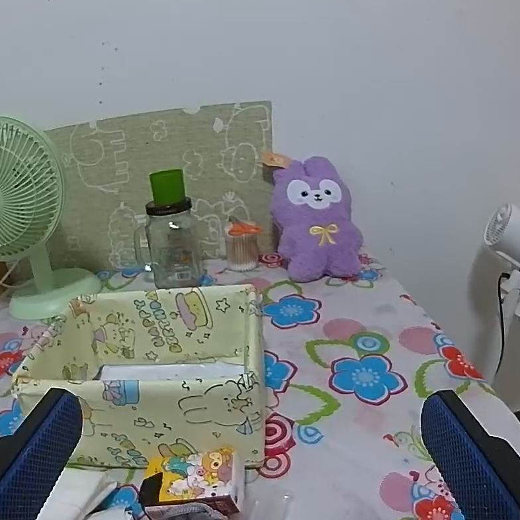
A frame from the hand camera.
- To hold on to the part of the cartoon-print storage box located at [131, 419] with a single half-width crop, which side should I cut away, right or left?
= right
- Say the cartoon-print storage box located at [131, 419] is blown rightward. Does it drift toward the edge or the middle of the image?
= the middle
